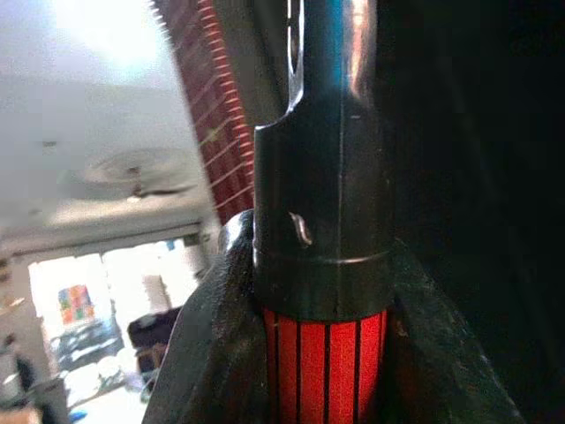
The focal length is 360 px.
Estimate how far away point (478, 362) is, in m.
0.05
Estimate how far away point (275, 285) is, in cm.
5.9
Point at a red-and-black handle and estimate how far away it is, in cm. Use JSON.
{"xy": [324, 185], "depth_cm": 5.6}
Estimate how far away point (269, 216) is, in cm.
5.9
